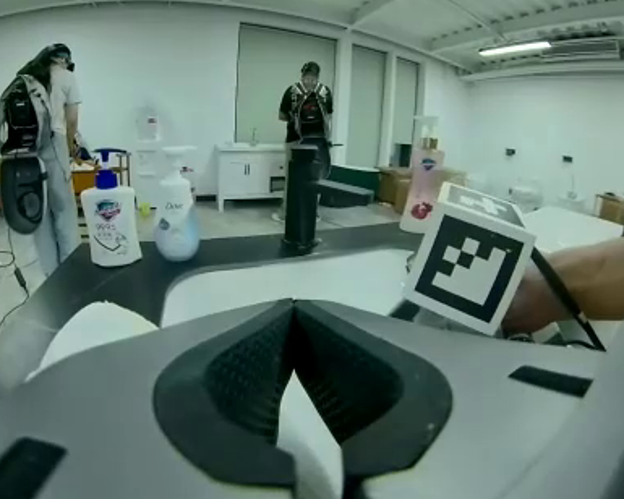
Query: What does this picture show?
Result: It shows a gripper's view of a black counter with pump bottles on it, a hand beside a cube with a black and white marker, and two people standing in a white room behind.
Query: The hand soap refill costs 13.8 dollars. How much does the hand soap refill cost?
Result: 13.8 dollars
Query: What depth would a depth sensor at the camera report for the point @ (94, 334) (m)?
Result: 0.14
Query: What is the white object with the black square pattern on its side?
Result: It is a cube with a printed visual marker on it.
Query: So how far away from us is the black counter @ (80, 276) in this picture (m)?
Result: 0.27
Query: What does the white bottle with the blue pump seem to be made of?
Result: It seems to be made of plastic.
